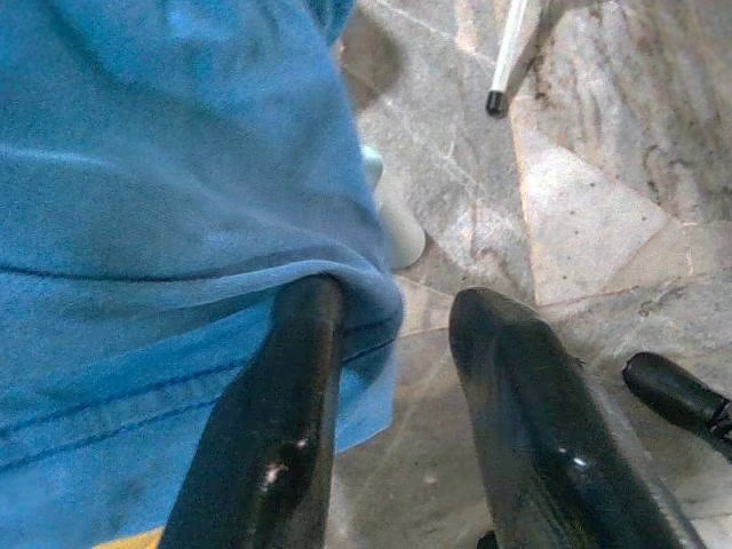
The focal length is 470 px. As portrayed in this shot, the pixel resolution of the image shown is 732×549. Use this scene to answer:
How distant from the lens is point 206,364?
0.095m

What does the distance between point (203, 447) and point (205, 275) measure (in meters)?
0.037

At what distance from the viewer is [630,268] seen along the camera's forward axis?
0.689 meters

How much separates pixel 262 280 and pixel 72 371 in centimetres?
3.8

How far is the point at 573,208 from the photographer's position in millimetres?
715

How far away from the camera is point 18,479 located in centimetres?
8.5

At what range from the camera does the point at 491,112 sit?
29.75 inches

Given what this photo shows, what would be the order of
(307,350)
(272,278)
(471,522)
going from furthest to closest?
(471,522), (272,278), (307,350)

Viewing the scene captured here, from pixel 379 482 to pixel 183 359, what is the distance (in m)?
0.655

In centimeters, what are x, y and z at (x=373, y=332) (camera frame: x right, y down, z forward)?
(0.1, 1.3, 10.8)

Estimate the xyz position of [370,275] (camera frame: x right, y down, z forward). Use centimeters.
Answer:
(0.0, 0.0, 10.1)

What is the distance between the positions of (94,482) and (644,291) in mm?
753

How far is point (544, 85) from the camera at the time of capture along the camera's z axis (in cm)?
76.3

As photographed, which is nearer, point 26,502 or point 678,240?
point 26,502

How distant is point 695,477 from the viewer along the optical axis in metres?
0.638

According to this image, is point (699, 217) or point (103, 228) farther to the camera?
point (699, 217)

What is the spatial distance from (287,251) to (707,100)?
89.0 cm

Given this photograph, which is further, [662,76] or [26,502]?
[662,76]

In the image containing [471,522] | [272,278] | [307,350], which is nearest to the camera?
[307,350]

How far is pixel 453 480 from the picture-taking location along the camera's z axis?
2.186 feet

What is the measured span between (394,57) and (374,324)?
81.1cm

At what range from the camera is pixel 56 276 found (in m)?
0.074

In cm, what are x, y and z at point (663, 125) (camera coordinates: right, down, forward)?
(47.3, -24.3, 72.8)
